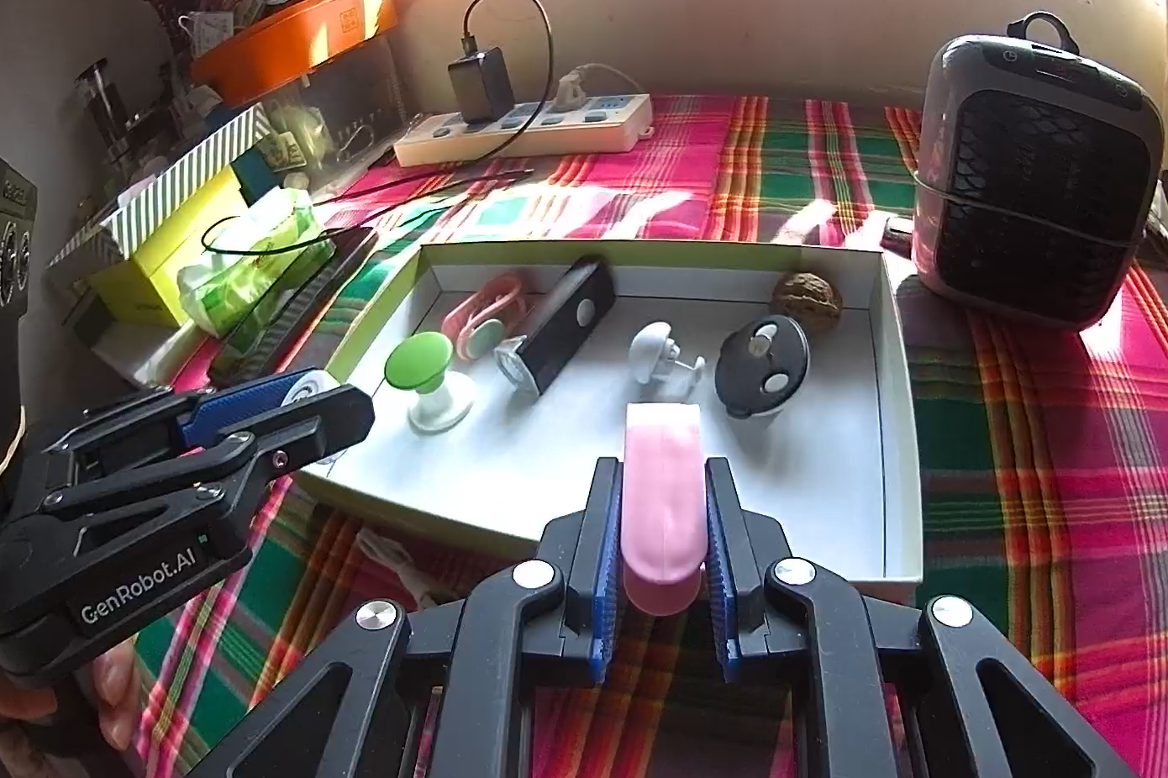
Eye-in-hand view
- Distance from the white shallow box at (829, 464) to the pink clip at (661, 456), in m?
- My estimate is 0.100 m.
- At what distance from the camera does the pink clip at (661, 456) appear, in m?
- 0.111 m from the camera.
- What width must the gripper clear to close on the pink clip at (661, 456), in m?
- Approximately 0.017 m.
